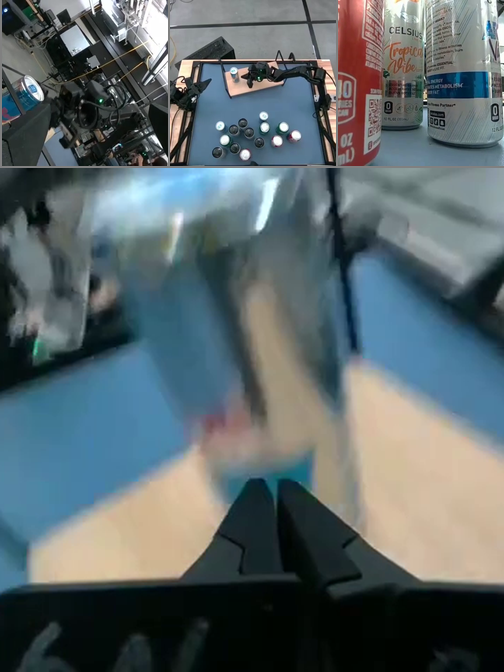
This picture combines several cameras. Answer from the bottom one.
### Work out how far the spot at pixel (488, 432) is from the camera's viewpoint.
9.7 inches

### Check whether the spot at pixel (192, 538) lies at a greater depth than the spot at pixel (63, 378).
no

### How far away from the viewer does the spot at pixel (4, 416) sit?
15.5 inches

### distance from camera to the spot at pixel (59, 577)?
7.6 inches

